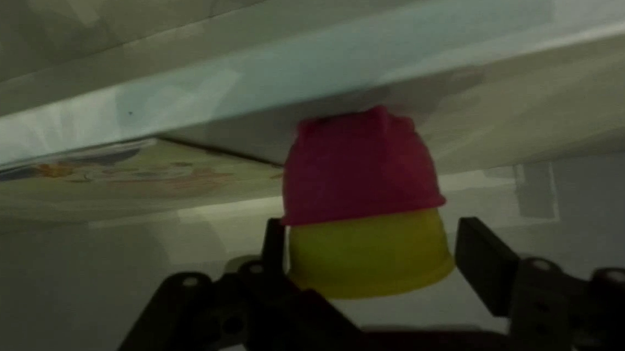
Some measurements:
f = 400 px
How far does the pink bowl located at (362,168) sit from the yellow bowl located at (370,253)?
It's about 1.1 in.
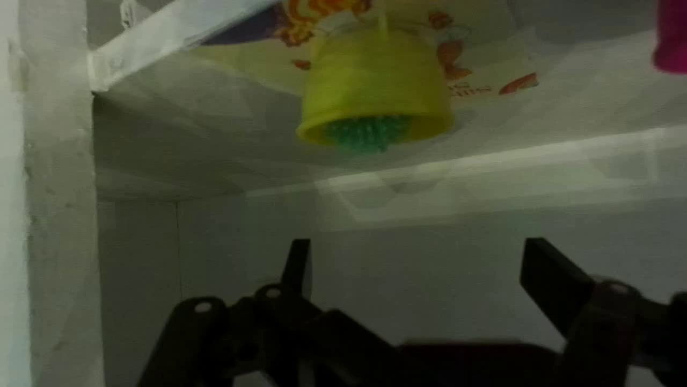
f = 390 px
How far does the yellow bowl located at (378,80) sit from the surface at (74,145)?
It's about 5.4 in.
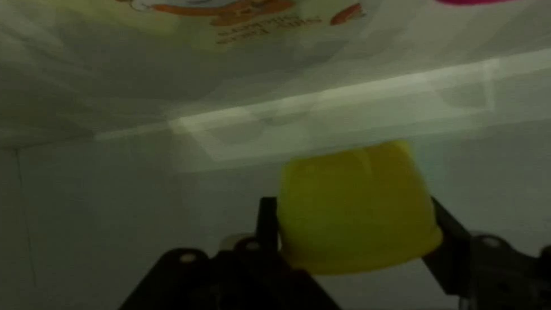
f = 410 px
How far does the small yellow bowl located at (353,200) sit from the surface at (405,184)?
It's about 0.7 in.
